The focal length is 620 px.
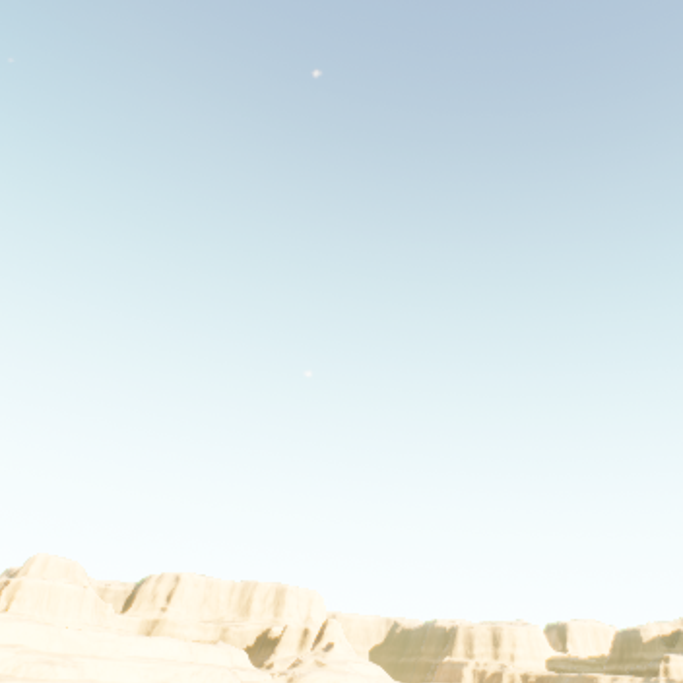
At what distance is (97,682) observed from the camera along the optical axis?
7967cm

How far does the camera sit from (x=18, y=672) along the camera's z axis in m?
74.8

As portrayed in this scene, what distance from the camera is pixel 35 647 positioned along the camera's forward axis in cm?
8020

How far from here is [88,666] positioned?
80447 mm

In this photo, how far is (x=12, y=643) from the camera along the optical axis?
79240 millimetres
